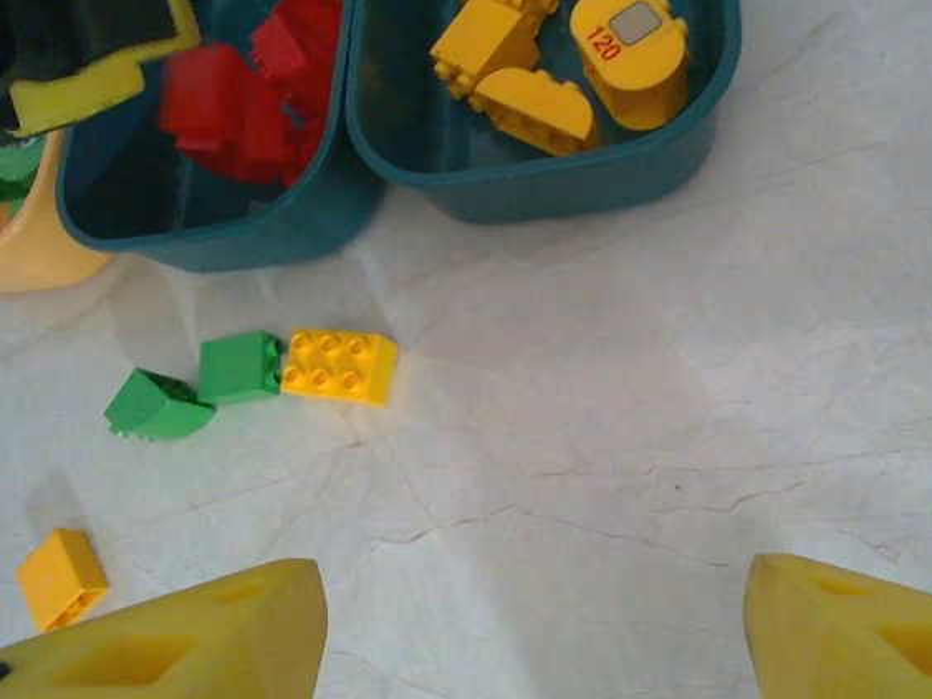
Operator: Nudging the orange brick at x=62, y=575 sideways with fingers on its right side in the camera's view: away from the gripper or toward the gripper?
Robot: away from the gripper
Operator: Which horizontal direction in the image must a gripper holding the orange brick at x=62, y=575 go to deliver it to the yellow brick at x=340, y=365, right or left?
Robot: right
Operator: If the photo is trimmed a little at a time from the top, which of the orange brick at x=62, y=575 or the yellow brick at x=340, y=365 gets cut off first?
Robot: the yellow brick
